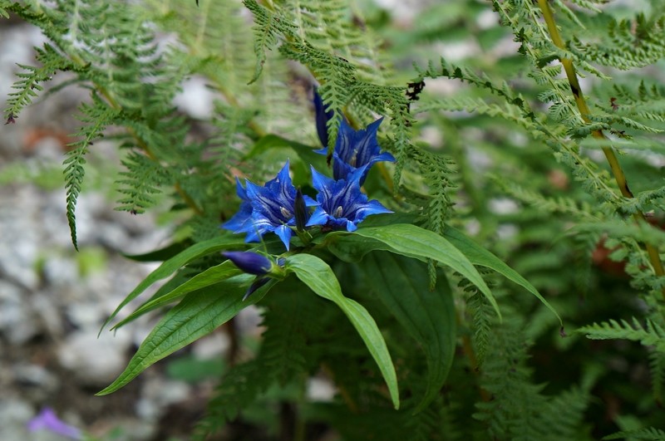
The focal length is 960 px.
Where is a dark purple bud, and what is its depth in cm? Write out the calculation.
Location: (249, 262)
Edges: (222, 252), (271, 268)
Span in pixels = √((271 - 222)² + (268 - 252)²) = 52 px
Physical span ≈ 2.1 cm
Distance = focal length · physical span / span in pixels = 960 · 2.1 / 52 = 38.8 cm
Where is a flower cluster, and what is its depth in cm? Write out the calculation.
Location: (330, 195)
Edges: (233, 232), (380, 149)
Span in pixels = √((380 - 233)² + (232 - 149)²) = 169 px
Physical span ≈ 7.5 cm
Distance = focal length · physical span / span in pixels = 960 · 7.5 / 169 = 42.6 cm
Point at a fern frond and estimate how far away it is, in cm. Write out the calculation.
Location: (80, 149)
Edges: (75, 247), (98, 98)
Span in pixels = √((98 - 75)² + (247 - 98)²) = 151 px
Physical span ≈ 6.8 cm
Distance = focal length · physical span / span in pixels = 960 · 6.8 / 151 = 43.2 cm
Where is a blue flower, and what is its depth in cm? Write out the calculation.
Location: (268, 209)
Edges: (233, 232), (294, 187)
Span in pixels = √((294 - 233)² + (232 - 187)²) = 76 px
Physical span ≈ 3.4 cm
Distance = focal length · physical span / span in pixels = 960 · 3.4 / 76 = 42.9 cm
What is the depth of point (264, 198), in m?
0.429
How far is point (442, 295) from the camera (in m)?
0.442
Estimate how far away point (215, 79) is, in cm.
57.4
